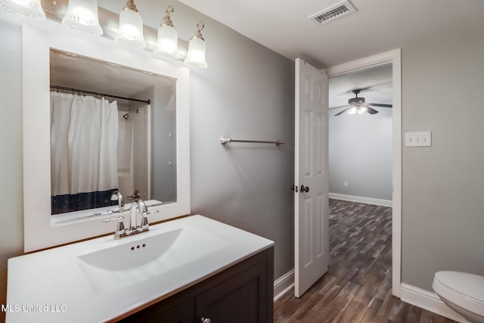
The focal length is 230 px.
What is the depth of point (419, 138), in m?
1.786
